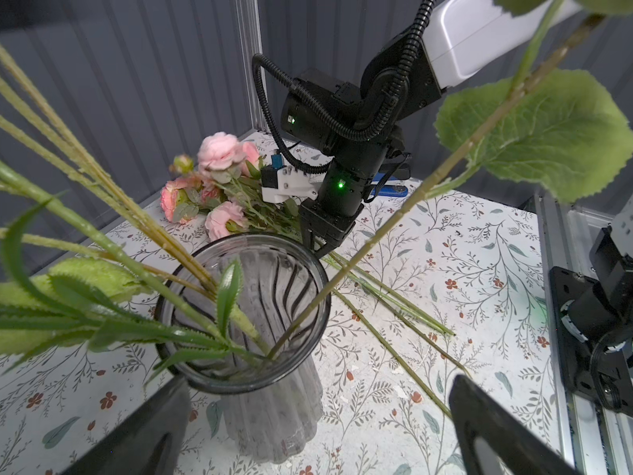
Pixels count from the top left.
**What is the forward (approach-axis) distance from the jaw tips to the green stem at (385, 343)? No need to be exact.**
About 192 mm.

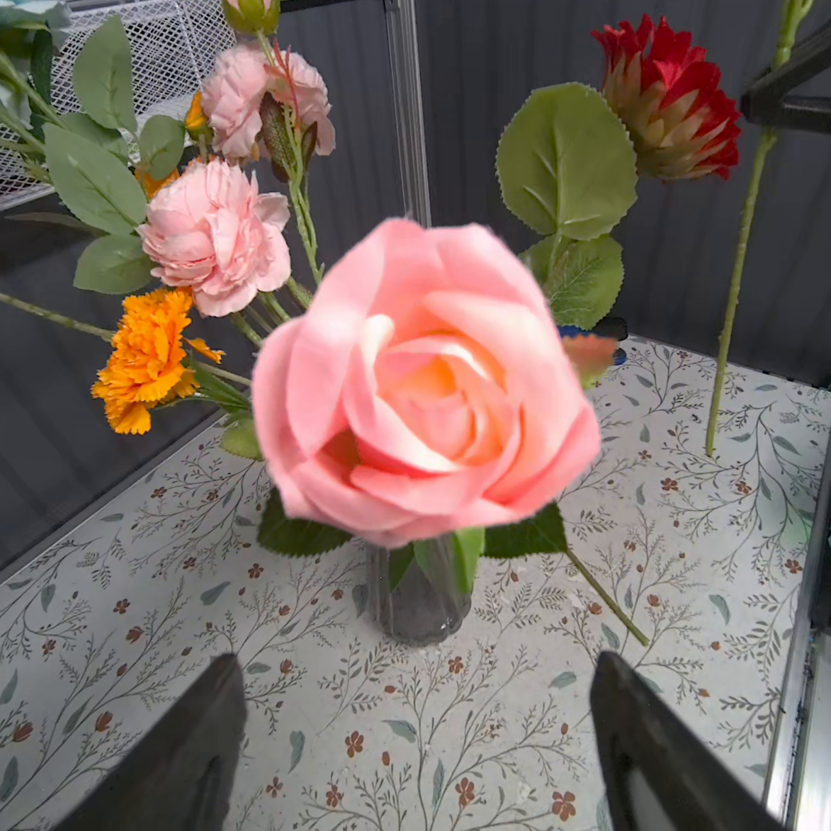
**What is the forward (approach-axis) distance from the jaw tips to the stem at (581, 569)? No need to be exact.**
About 292 mm.

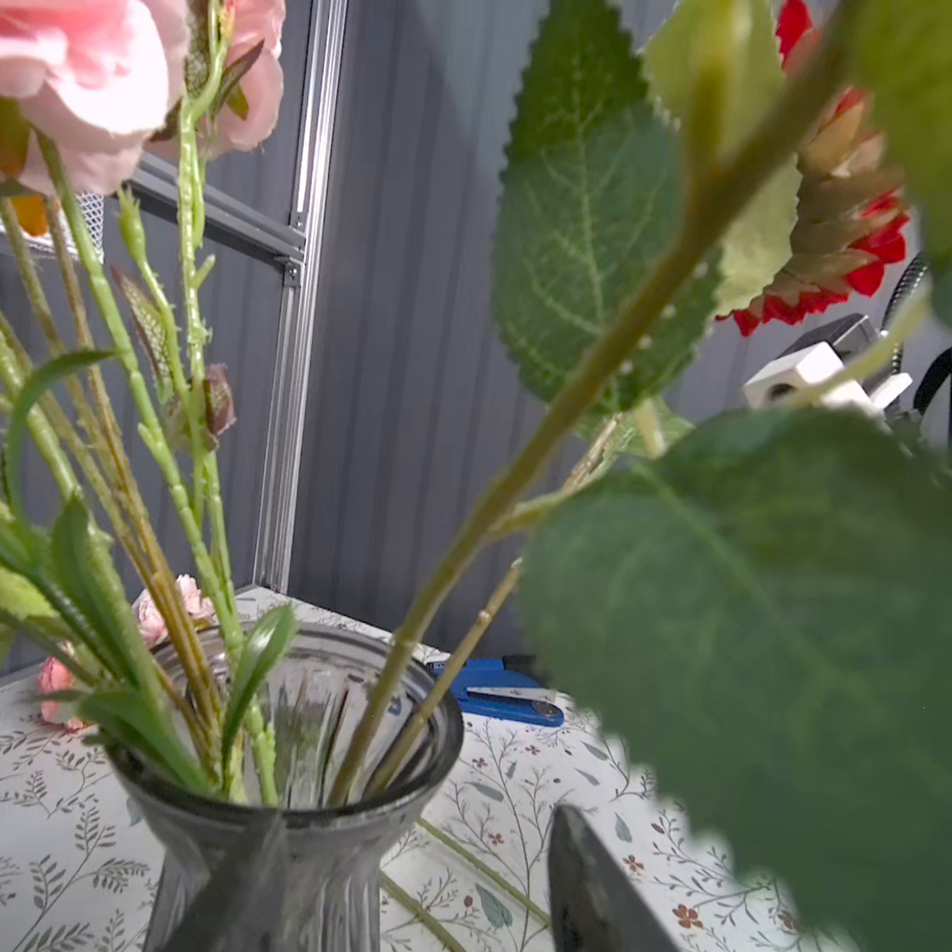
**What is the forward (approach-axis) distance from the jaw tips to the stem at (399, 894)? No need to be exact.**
About 156 mm.

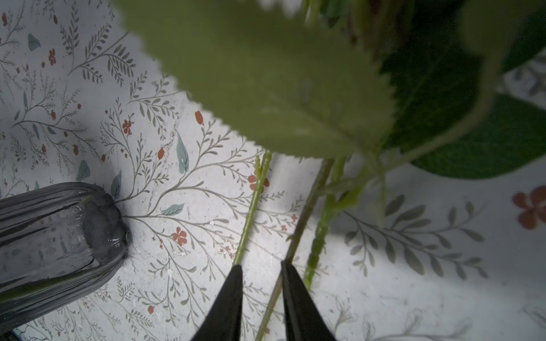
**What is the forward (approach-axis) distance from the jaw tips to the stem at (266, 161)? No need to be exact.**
About 51 mm.

